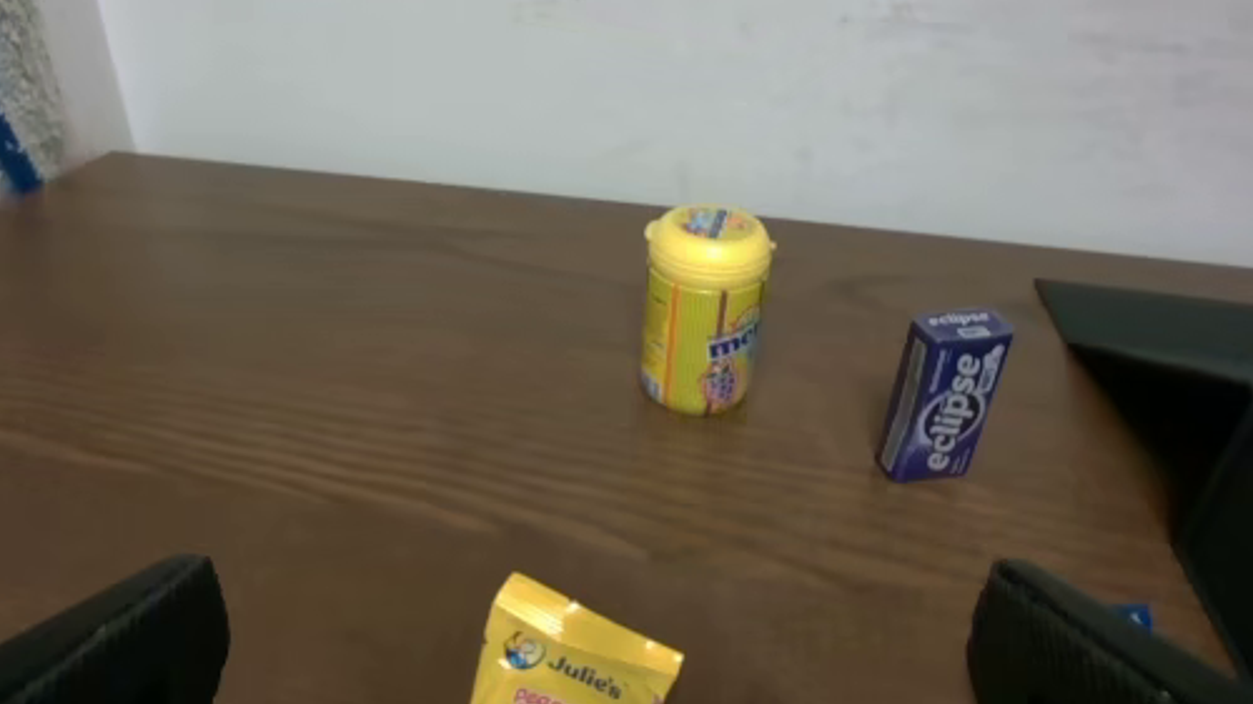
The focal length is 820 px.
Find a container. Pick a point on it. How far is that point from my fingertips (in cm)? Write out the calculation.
Where the fingertips would meet: at (584, 602), depth ≈ 9.5 cm
Container: at (712, 246), depth ≈ 35.2 cm
Ahead = object depth − fingertip depth = 35.2 − 9.5 = 25.7 cm
Right of the fingertips ≈ 5.3 cm
Down from the fingertips ≈ -6.3 cm
Straight-line distance = √(ahead² + right² + down²) = √(25.7² + 5.3² + (-6.3)²) = 27.0 cm
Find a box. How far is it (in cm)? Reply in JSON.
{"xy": [951, 367], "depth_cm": 32.8}
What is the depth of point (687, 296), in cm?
36.1
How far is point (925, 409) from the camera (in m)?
0.34
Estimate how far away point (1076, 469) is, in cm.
37.1
